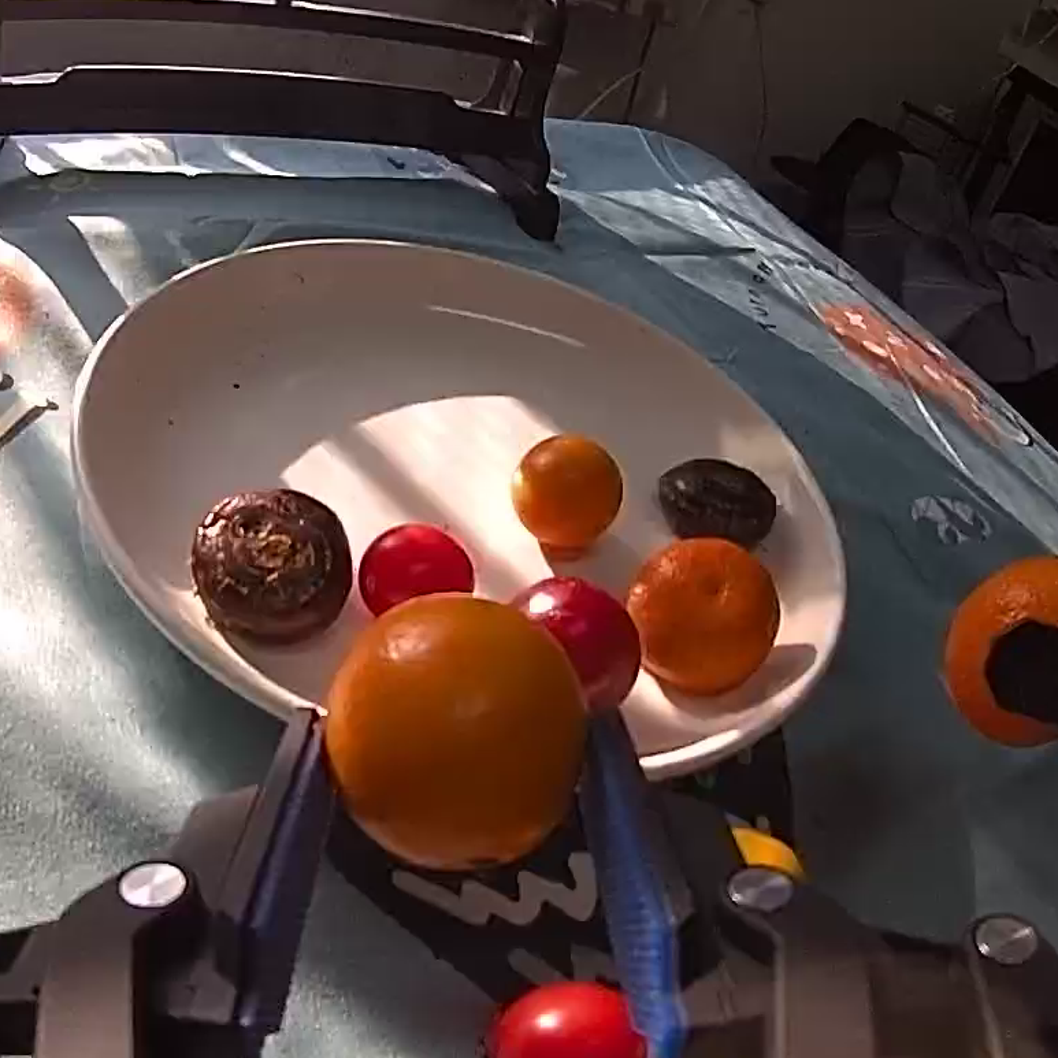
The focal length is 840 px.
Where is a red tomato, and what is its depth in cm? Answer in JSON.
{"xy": [563, 1050], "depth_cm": 13.9}
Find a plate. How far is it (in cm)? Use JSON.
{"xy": [381, 377], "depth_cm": 32.6}
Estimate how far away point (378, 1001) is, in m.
0.16
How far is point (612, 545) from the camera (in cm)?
28.6
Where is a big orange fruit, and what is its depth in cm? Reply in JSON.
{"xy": [700, 600], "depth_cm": 22.8}
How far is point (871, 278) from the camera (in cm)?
108.1
